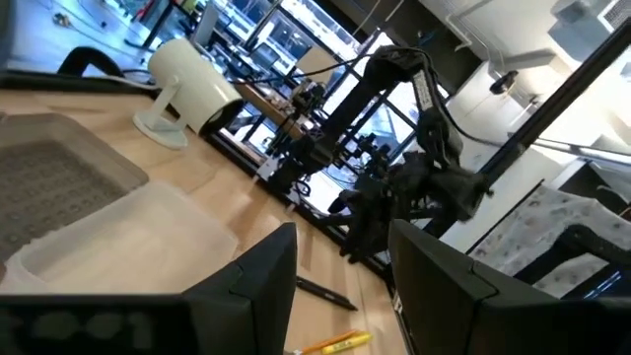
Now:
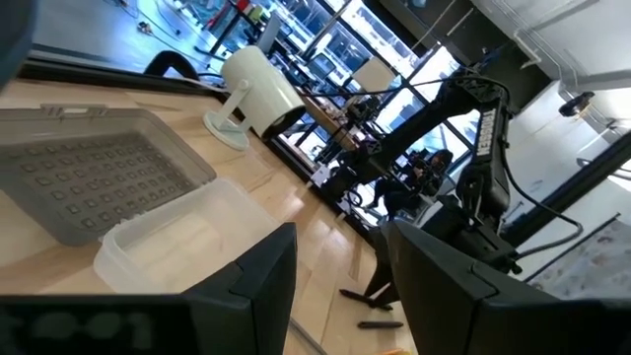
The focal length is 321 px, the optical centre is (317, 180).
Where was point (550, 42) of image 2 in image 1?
[479, 26]
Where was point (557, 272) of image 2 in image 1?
[497, 237]
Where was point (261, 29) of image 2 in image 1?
[197, 19]
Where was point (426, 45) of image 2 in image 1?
[366, 31]
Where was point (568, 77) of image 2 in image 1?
[495, 58]
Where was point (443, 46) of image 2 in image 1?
[382, 32]
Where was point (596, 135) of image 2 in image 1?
[522, 110]
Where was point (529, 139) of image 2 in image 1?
[467, 117]
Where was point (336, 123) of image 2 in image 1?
[283, 114]
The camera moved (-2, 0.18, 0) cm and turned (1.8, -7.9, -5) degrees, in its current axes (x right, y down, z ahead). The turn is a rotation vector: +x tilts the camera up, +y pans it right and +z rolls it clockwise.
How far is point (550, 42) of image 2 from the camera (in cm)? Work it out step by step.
Match in image 1: (479, 26)
Lens distortion: small
With the camera's turn undone = (479, 26) rotated by (-1.8, 7.9, 5) degrees = (550, 43)
Disparity in y = 43 - 42 = 1 px, too small to triangulate
Estimated depth ≈ 347.2 cm
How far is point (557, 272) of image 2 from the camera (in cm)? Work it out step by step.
Match in image 1: (497, 237)
Lens distortion: small
With the camera's turn undone = (497, 237) rotated by (-1.8, 7.9, 5) degrees = (555, 272)
Disparity in x = 555 - 557 = -2 px, too small to triangulate
Estimated depth ≈ 254.7 cm
